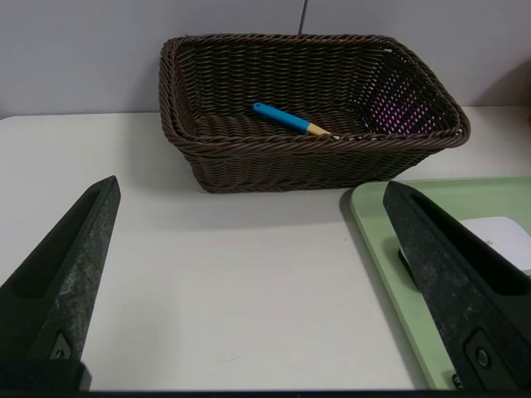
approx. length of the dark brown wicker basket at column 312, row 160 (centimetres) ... 29.6
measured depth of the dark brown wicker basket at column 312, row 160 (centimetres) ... 34.5
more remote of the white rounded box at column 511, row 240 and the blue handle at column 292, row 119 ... blue handle
